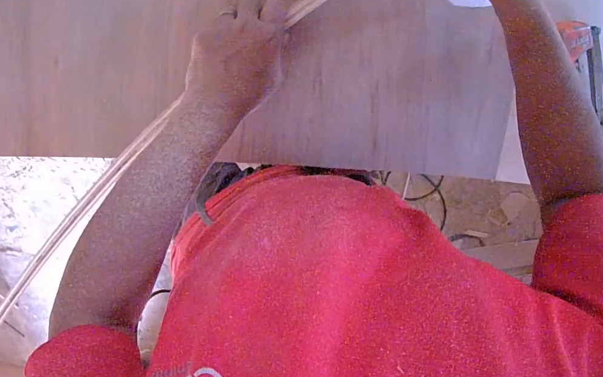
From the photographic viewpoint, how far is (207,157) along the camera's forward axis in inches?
12.84

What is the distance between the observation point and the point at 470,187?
1578mm

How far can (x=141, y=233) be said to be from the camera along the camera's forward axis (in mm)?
288

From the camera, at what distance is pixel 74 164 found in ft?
4.065

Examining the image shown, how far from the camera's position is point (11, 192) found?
1.228m

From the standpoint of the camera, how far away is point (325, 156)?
1.520 ft

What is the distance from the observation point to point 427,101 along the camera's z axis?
46.2 cm

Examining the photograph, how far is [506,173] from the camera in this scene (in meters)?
0.521

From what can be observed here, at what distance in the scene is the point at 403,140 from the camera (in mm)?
474
